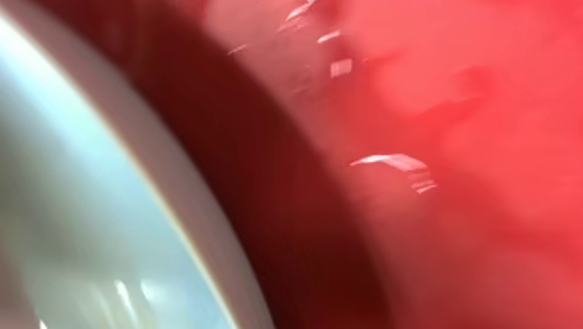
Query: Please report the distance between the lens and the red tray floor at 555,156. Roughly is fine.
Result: Roughly 68 millimetres
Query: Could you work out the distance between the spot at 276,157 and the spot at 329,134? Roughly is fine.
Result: Roughly 10 millimetres
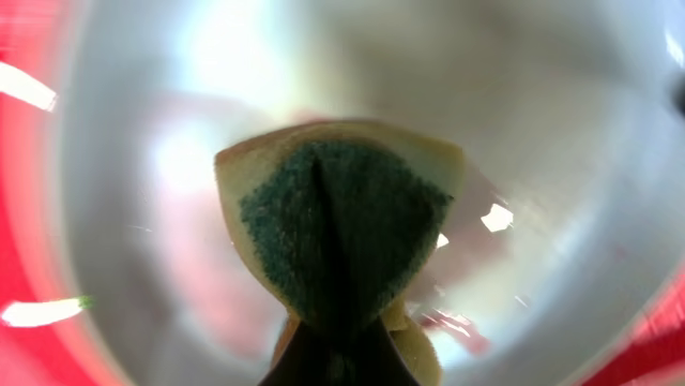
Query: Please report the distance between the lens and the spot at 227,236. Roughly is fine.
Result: Roughly 94 millimetres
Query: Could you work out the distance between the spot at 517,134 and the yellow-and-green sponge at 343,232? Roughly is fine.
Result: Roughly 64 millimetres
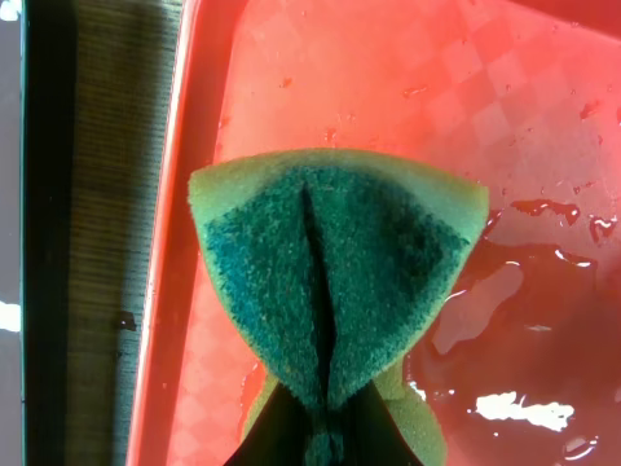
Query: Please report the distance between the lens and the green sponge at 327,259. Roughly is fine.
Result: Roughly 77 millimetres
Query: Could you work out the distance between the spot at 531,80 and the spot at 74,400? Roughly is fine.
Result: Roughly 214 millimetres
